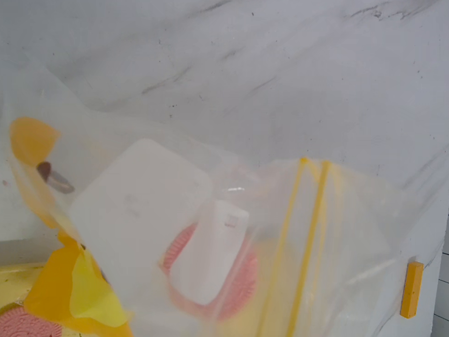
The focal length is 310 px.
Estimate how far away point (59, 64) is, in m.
0.194
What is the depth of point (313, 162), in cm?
35.0
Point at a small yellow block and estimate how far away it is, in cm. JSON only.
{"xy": [411, 290], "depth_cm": 54.1}
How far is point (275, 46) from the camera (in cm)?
29.4
